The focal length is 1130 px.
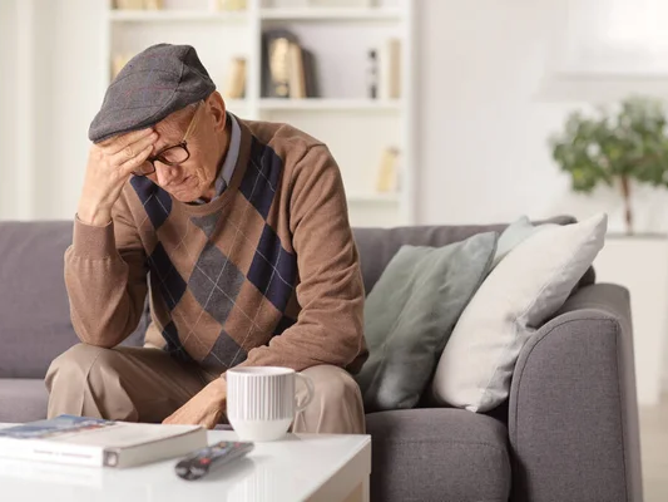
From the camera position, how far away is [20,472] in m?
1.38

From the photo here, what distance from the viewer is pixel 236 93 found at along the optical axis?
527 centimetres

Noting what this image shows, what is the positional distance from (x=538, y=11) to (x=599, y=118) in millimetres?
563

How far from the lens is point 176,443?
1467 millimetres

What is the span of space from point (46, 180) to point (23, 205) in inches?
8.5

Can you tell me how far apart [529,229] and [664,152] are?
97.2 inches

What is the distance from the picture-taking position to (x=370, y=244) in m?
2.65

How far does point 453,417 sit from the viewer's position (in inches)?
79.8

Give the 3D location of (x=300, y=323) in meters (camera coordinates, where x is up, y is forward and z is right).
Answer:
(-0.12, 1.94, -0.06)

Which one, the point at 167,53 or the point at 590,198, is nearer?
the point at 167,53

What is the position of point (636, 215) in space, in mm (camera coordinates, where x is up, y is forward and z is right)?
(163, 5168, 1374)

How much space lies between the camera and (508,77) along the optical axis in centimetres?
522

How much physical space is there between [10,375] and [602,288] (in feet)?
4.49

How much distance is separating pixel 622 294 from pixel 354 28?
10.2 feet

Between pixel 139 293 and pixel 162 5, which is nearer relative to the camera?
pixel 139 293

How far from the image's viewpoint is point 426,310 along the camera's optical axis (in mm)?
2284

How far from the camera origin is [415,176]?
527 cm

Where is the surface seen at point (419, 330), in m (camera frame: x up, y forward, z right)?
(-0.16, 2.25, 0.17)

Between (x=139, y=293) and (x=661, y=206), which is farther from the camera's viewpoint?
(x=661, y=206)

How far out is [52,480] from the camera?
1345mm

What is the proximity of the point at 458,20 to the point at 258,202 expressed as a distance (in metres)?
3.41
